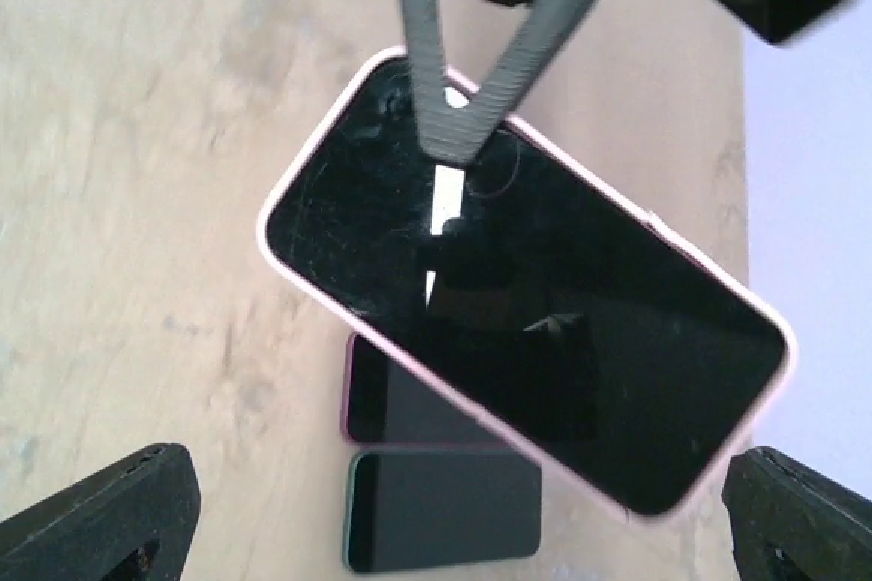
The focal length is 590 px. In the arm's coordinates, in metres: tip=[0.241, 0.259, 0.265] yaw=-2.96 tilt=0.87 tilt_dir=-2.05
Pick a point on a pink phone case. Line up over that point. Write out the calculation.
Pink phone case: at (397, 53)
Going straight down, the gripper lands at: (170, 415)
Offset right in the image ≈ 0.015 m
Offset up in the image ≈ 0.107 m
Image right, in the arm's axes = (cos(yaw), sin(yaw)) = (cos(-2.96), sin(-2.96)) = (-0.984, -0.181)
Image up, in the arm's axes = (-sin(yaw), cos(yaw)) = (0.181, -0.984)
Move = offset right × image right + offset up × image up = 0.015 × (-0.984, -0.181) + 0.107 × (0.181, -0.984) = (0.005, -0.108) m
Goal = tip + move = (0.241, 0.259) + (0.005, -0.108) = (0.246, 0.151) m
Distance to move = √(0.005² + (-0.108)²) = 0.108 m
Lined up already (within 0.02 m)? 0.108 ≥ 0.02, so no
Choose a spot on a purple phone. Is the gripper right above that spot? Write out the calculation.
Purple phone: at (390, 409)
Going straight down, the gripper lands at: (170, 415)
Offset right in the image ≈ 0.123 m
Offset up in the image ≈ 0.002 m
Image right, in the arm's axes = (cos(yaw), sin(yaw)) = (cos(-2.96), sin(-2.96)) = (-0.984, -0.181)
Image up, in the arm's axes = (-sin(yaw), cos(yaw)) = (0.181, -0.984)
Move = offset right × image right + offset up × image up = 0.123 × (-0.984, -0.181) + 0.002 × (0.181, -0.984) = (-0.121, -0.024) m
Goal = tip + move = (0.241, 0.259) + (-0.121, -0.024) = (0.120, 0.235) m
Distance to move = √((-0.121)² + (-0.024)²) = 0.123 m
Lined up (within 0.02 m)? 0.123 ≥ 0.02, so no
